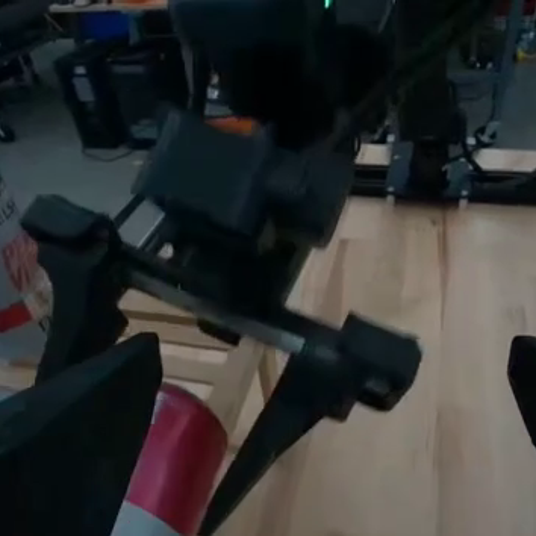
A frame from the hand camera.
<question>In which direction and by how much should the end effector translate sideways to align with the red-and-white can at pixel column 186, row 439? Report lengths in centimetres. Use a full sentence.</question>
<answer>In the left-right direction, the red-and-white can at pixel column 186, row 439 is displaced from the claw by 6 centimeters to the left.</answer>
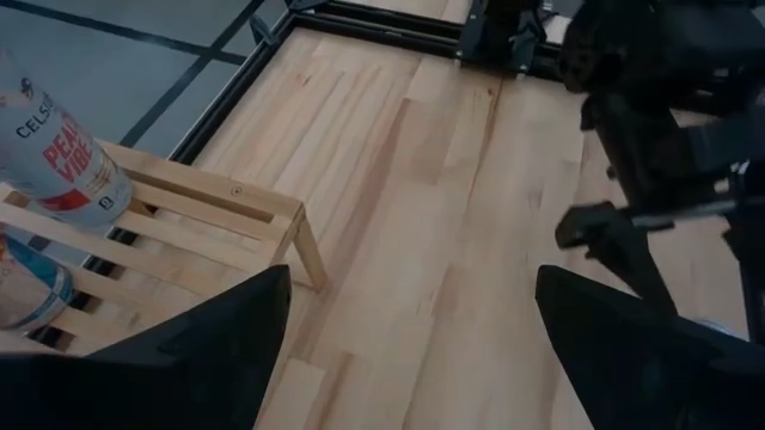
<question>In which direction and by how much should the end effector translate sideways to align with the can at pixel column 60, row 169? Report lengths in centimetres. Use a full sentence.</question>
<answer>In the left-right direction, the can at pixel column 60, row 169 is displaced from the claw by 22 centimeters to the left.</answer>
